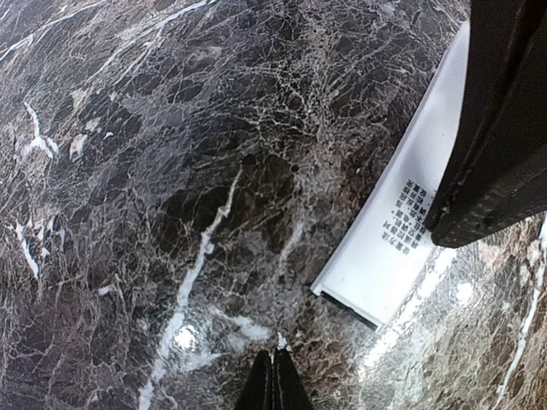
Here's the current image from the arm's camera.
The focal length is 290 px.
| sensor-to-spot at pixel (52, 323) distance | 12.3cm |
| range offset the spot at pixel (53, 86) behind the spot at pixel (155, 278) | 3.1cm |
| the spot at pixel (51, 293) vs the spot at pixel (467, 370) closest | the spot at pixel (467, 370) |
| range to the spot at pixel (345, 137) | 12.8cm |
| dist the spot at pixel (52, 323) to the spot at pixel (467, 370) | 21.5cm |
